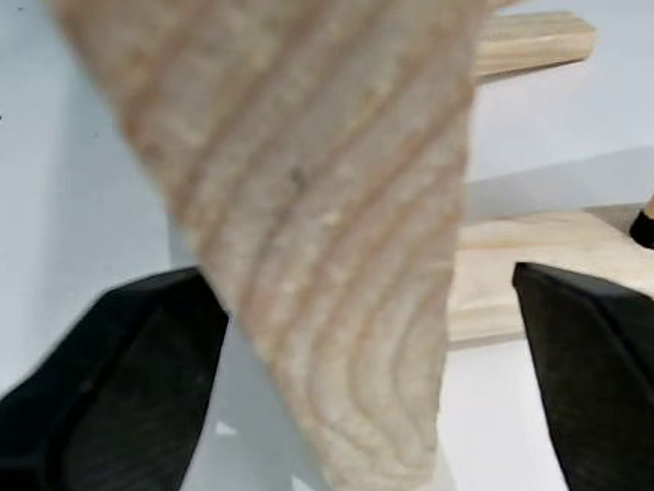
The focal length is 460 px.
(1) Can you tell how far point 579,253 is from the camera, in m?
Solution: Maybe 0.142 m.
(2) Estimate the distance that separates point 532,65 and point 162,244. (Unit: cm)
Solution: ~24.4 cm
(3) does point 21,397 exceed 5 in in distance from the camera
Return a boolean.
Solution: False
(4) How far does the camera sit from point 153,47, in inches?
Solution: It's roughly 1.9 in from the lens.
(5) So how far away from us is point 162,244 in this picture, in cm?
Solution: It's 18.4 cm away.
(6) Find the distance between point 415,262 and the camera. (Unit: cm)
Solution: Depth: 6.5 cm.
